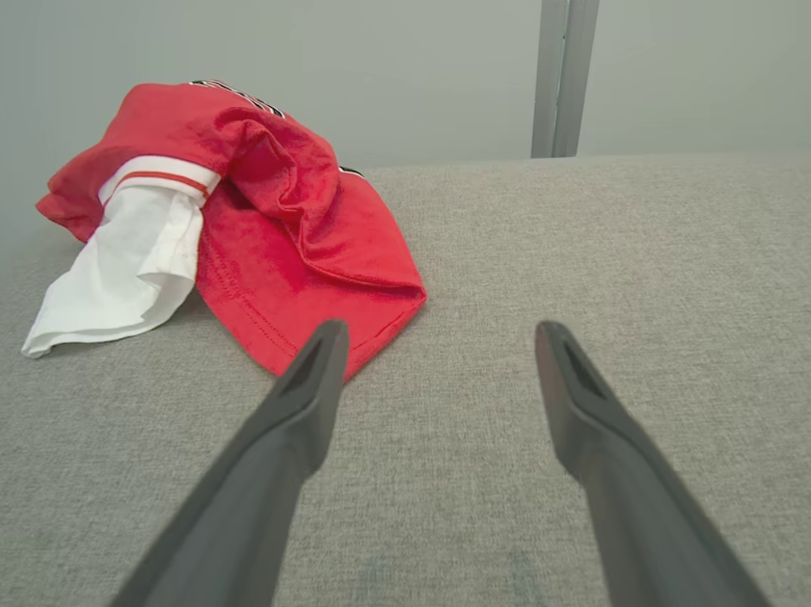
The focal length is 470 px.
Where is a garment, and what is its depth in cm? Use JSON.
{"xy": [305, 263], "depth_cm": 25.3}
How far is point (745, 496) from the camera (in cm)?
16.3
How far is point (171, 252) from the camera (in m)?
0.230
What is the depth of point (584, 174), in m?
0.371
